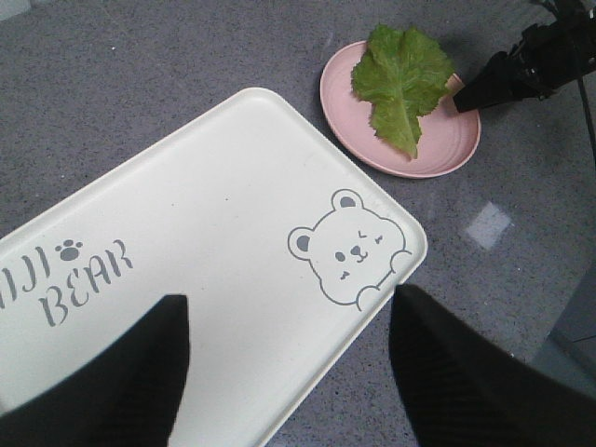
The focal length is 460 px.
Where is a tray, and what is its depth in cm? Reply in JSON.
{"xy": [243, 214], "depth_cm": 45.4}
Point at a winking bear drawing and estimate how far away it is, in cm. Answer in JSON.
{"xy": [352, 249], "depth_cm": 46.3}
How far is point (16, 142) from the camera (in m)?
0.443
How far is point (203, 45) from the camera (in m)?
0.556
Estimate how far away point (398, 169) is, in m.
0.516
